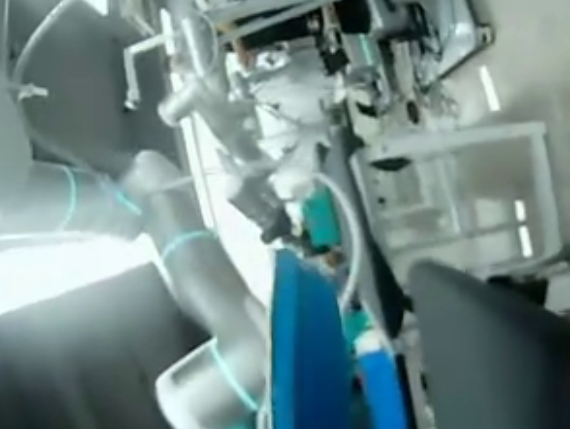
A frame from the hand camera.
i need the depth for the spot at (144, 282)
4.56m
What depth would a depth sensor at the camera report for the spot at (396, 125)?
3.13m
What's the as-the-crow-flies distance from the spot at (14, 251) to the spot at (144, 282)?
2.90m
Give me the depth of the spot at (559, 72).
1.05m
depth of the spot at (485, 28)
1.38m
